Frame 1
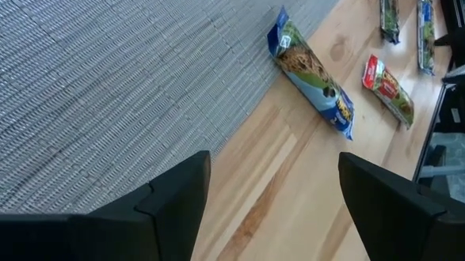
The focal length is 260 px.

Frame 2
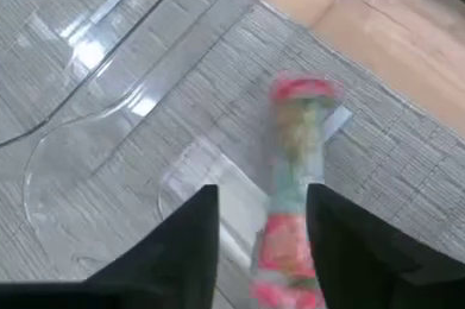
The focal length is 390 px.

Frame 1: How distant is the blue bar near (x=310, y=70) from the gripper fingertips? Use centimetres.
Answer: 11.0
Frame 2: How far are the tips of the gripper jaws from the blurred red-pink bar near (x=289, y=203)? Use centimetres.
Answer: 13.4
